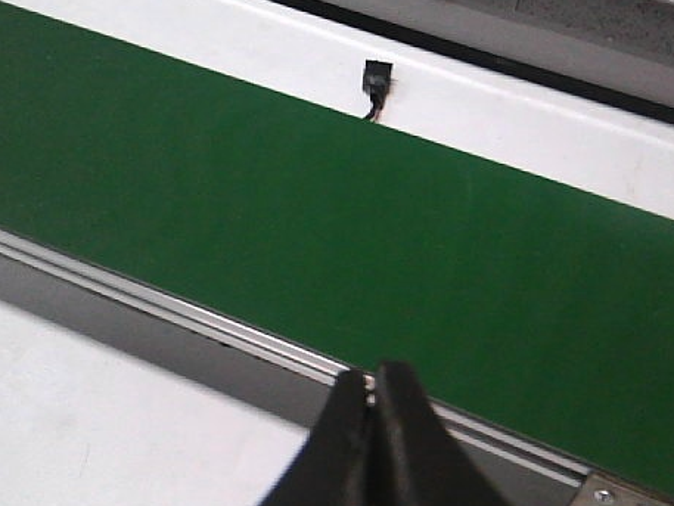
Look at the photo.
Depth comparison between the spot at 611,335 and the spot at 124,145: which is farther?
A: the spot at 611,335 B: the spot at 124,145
B
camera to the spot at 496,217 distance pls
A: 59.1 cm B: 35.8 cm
B
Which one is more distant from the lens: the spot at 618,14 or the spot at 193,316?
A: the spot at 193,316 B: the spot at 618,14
B
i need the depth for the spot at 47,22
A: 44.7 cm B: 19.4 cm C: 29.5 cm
A
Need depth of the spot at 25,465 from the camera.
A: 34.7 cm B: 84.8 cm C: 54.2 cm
A
